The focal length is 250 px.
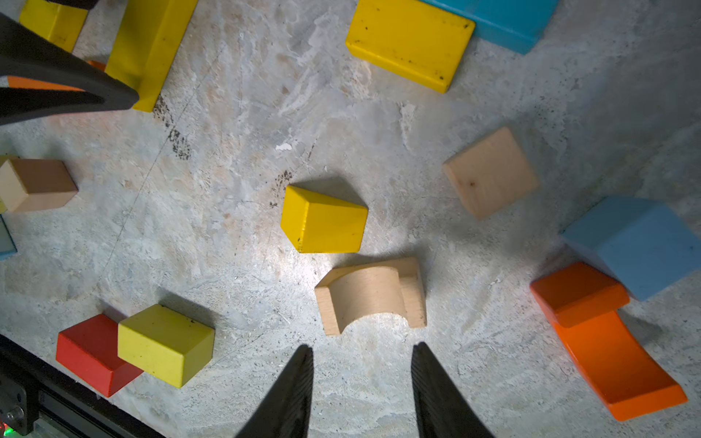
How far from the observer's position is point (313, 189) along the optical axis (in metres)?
0.16

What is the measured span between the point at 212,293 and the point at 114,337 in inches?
4.07

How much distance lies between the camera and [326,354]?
7.11 inches

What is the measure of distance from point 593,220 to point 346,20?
6.52 inches

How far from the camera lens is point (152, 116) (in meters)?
0.18

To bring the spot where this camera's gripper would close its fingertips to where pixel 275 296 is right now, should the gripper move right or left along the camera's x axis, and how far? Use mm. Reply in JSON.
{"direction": "left", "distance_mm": 59}

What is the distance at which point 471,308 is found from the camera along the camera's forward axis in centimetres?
15.4

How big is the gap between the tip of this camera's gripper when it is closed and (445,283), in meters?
0.08

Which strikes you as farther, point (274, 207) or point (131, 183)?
point (131, 183)

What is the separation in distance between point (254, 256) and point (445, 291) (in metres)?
0.13

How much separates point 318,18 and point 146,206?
18.0 centimetres

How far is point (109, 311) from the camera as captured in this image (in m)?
0.22

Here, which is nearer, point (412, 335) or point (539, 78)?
point (539, 78)

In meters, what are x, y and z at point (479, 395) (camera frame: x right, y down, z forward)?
(0.082, 0.110, 0.162)

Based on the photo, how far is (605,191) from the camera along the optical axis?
0.13m

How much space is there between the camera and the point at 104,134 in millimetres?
189

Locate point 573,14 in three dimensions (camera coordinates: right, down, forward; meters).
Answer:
(0.107, -0.092, 0.120)

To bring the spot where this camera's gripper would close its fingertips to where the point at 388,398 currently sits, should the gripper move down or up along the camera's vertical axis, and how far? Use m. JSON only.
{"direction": "down", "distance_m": 0.071}

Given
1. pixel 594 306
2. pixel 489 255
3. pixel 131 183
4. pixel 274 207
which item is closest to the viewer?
pixel 594 306

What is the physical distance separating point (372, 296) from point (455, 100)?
0.12 m

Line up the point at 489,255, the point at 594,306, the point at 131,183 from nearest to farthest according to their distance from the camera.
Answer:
the point at 594,306
the point at 489,255
the point at 131,183

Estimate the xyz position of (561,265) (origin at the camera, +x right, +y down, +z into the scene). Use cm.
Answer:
(11.7, 2.6, 13.9)

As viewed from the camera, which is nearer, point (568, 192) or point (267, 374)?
point (568, 192)

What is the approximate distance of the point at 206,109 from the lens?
168 millimetres

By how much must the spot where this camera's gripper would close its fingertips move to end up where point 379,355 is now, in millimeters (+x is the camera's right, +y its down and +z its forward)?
(17, 39, 77)

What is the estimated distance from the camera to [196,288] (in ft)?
0.64

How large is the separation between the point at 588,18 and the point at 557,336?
0.16 metres
